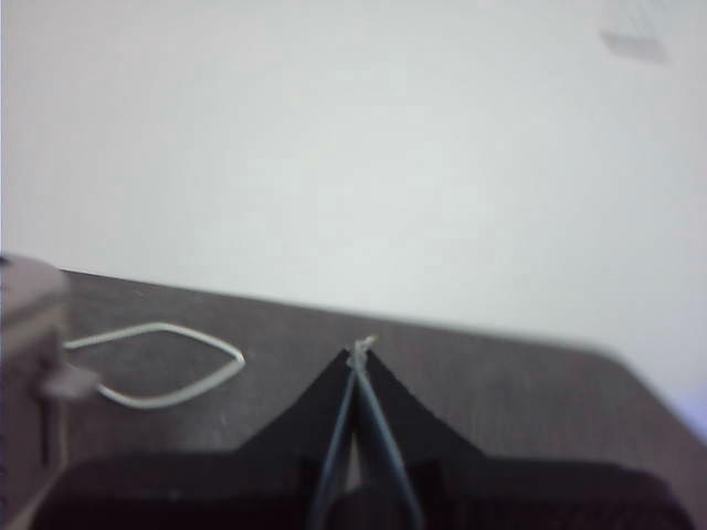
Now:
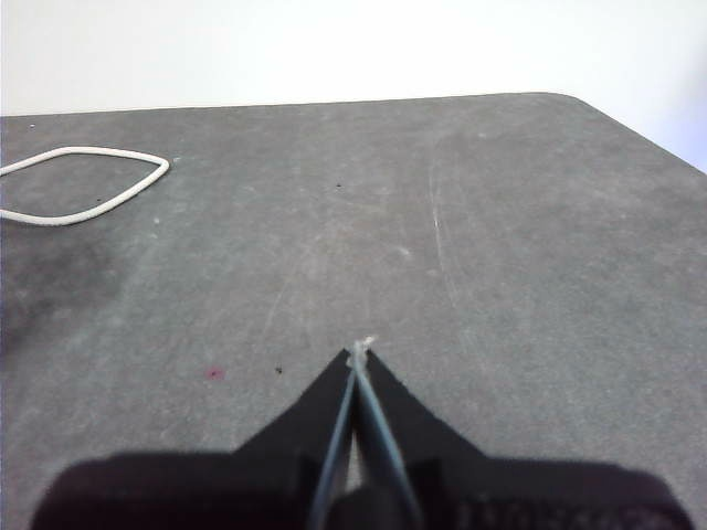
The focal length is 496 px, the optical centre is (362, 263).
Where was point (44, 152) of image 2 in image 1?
[143, 324]
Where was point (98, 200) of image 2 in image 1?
[178, 386]
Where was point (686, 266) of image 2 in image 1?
out of view
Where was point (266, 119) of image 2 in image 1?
[334, 327]
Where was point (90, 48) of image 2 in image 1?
[206, 242]
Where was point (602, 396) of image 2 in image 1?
out of view
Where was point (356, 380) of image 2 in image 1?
on the gripper
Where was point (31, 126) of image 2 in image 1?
[138, 293]
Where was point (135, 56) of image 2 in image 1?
[240, 255]
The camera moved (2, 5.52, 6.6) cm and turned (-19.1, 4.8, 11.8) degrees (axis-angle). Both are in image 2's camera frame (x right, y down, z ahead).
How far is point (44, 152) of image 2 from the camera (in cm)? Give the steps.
Same point in image 1: (143, 324)
Lens distortion: small
With the camera's turn undone = (143, 324) rotated by (19.1, -4.8, -11.8) degrees = (92, 207)
Shift in y = 207 - 152 = 55 px
Pixels from centre = 207 - 263 = -56 px
Depth = (focal length * move down - pixels from centre * move ahead) / shift = (496 * 5.52 - (-56) * 6.6) / 55 = (2737.92 - (-369.6)) / 55 = 3107.52 / 55 = 56.5 cm
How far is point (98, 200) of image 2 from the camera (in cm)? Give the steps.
Same point in image 1: (178, 386)
Lens distortion: small
With the camera's turn undone = (178, 386) rotated by (19.1, -4.8, -11.8) degrees = (150, 259)
Shift in y = 259 - 200 = 59 px
Pixels from centre = 259 - 263 = -4 px
Depth = (focal length * move down - pixels from centre * move ahead) / shift = (496 * 5.52 - (-4) * 6.6) / 59 = (2737.92 - (-26.4)) / 59 = 2764.32 / 59 = 46.9 cm
